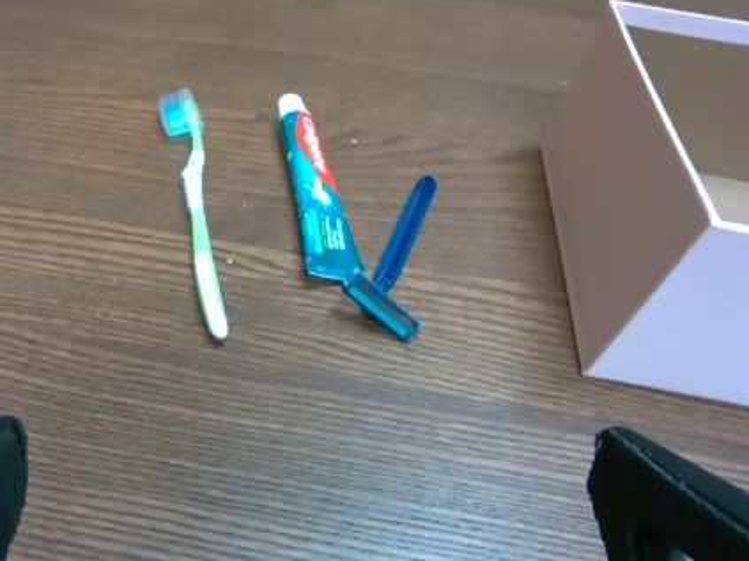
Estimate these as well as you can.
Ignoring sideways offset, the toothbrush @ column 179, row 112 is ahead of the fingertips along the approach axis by 29.6 centimeters.
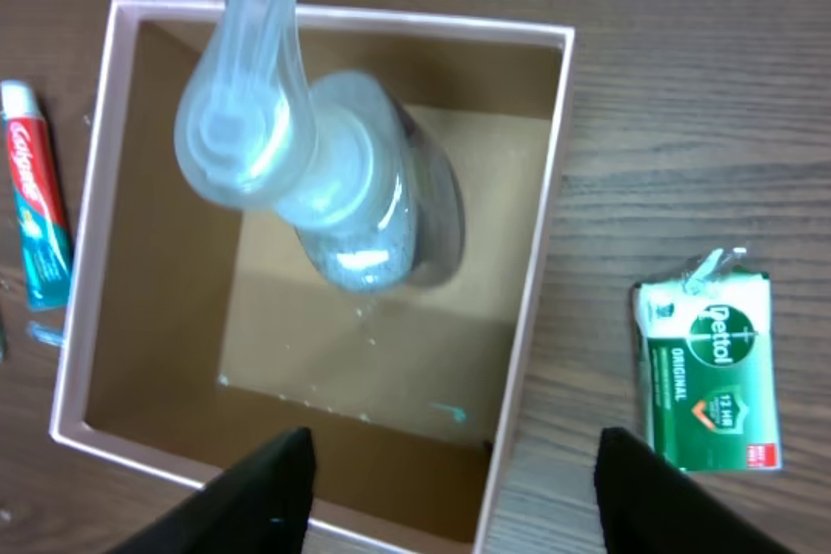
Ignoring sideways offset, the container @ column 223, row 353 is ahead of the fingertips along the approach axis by 18.6 centimeters.
